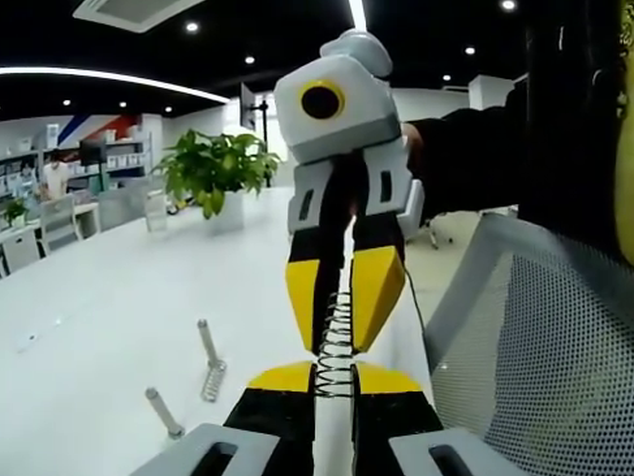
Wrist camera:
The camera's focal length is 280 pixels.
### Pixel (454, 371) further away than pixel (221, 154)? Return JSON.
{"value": false}

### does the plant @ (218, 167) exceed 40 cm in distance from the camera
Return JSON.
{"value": true}

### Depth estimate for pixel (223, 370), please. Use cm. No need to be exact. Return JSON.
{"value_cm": 26}

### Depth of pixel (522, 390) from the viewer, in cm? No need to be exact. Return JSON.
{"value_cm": 14}

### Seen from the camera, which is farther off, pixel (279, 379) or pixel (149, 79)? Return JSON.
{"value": "pixel (149, 79)"}

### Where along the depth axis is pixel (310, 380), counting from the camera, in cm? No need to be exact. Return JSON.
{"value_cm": 9}

